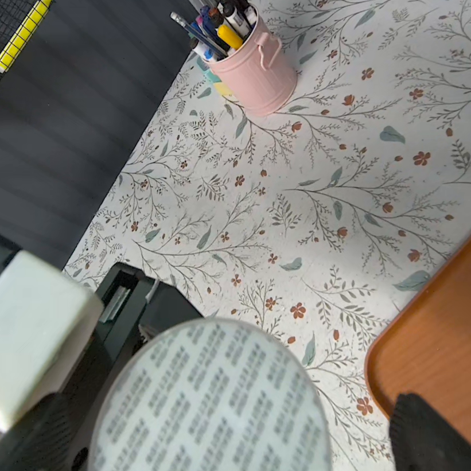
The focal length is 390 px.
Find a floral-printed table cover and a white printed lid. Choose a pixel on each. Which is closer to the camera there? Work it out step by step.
Floral-printed table cover: pixel (295, 214), depth ≈ 47.2 cm
White printed lid: pixel (211, 453), depth ≈ 8.4 cm
Depths: 8.4 < 47.2
Closer to the camera: white printed lid
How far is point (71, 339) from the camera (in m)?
0.088
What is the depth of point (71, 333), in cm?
8.7
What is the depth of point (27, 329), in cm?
8.3
